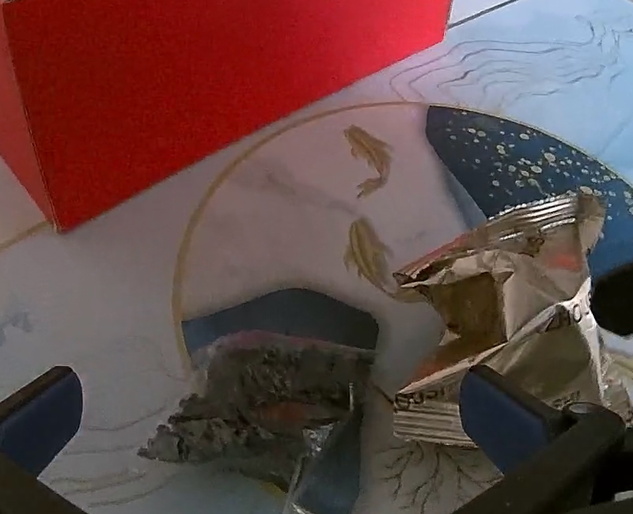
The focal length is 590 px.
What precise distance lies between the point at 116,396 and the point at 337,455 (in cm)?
7.8

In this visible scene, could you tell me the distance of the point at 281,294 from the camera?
23.1cm

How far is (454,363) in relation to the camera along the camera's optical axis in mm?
182

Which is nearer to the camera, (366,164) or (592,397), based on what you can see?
(592,397)

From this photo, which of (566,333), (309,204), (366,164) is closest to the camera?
(566,333)

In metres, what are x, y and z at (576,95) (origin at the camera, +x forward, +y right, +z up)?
(0.355, 0.173, 0.104)

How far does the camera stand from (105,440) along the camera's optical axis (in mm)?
183

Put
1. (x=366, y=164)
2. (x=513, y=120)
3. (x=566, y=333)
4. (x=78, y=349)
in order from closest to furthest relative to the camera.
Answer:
1. (x=566, y=333)
2. (x=78, y=349)
3. (x=366, y=164)
4. (x=513, y=120)

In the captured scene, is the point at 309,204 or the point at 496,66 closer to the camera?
the point at 309,204

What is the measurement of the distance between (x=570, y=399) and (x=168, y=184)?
194 millimetres

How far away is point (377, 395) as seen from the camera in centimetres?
20.2

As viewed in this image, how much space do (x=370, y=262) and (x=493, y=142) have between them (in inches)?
4.62

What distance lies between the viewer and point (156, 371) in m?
0.20

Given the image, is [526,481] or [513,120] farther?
[513,120]

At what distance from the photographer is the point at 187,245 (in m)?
0.24

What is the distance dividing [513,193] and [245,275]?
0.460 feet

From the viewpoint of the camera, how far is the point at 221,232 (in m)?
0.25

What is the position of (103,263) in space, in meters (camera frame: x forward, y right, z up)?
(0.234, -0.088, -0.003)

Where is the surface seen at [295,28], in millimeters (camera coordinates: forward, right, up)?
(268, -9, 109)

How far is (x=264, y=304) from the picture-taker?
0.23 metres

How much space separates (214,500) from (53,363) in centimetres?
7.9

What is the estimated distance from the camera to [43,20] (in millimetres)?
173
